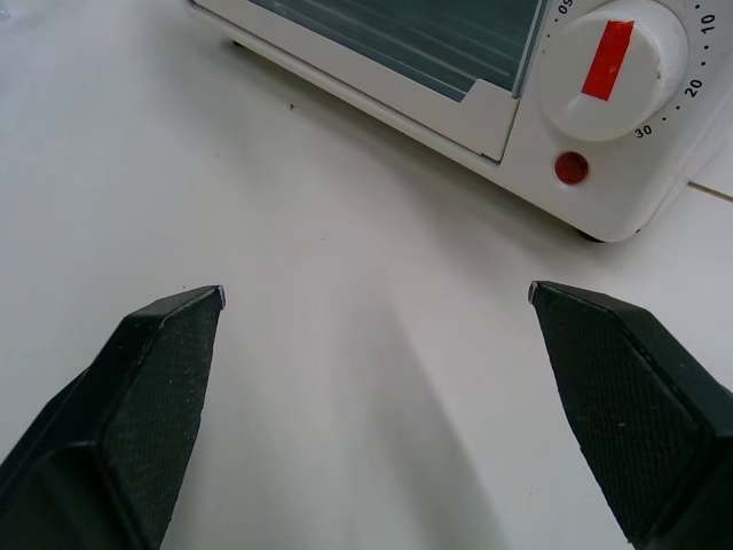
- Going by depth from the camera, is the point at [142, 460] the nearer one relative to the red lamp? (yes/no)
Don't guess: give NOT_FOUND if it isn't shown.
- Yes
